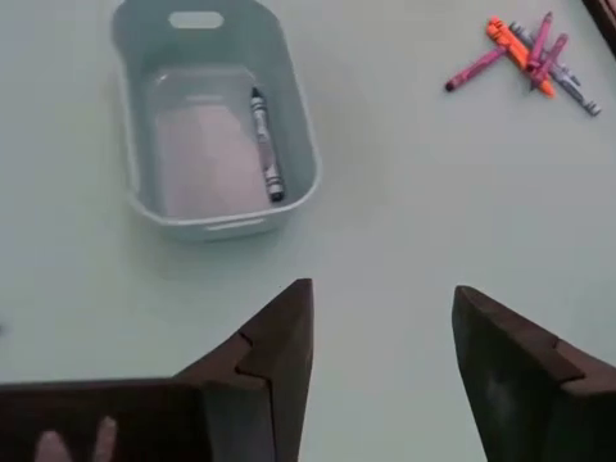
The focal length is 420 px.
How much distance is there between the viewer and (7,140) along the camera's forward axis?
0.280 metres

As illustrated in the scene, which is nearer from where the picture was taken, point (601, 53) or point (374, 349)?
point (374, 349)

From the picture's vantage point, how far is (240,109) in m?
0.315

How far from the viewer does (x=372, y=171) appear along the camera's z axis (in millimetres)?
321

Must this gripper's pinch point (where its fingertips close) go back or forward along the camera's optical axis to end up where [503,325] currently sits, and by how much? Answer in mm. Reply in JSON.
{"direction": "back", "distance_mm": 31}

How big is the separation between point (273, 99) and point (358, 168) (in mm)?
81

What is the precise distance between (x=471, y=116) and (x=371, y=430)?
0.273 meters

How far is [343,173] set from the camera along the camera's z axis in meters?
0.315

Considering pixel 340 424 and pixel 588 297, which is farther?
pixel 588 297

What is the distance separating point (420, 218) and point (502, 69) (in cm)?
19.4

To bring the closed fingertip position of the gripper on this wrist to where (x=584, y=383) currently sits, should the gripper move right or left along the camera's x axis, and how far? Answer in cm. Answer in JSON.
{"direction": "right", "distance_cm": 1.8}

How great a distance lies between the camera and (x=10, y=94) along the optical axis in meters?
0.291

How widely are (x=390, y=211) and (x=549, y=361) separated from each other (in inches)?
9.94

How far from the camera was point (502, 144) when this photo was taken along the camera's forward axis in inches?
14.03

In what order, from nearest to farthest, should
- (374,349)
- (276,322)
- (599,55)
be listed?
(276,322), (374,349), (599,55)

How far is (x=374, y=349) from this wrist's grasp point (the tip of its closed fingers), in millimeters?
176

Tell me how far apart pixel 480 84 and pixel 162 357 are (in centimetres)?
34.8

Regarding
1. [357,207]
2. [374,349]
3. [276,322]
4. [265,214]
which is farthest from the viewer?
[357,207]

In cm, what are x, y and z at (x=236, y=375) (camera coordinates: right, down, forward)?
(-1.0, 2.1, 6.2)

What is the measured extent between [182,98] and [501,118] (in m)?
0.273

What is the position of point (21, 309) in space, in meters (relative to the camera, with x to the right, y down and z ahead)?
(-0.159, 0.044, 0.246)

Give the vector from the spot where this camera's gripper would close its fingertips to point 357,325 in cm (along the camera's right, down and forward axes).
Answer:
(1.2, 4.4, 16.8)

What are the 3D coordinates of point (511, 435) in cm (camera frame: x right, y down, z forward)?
(3.7, 3.7, 7.2)

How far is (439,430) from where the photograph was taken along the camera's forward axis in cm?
25.9

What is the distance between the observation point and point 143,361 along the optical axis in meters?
0.247

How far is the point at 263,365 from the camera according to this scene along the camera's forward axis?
0.214 feet
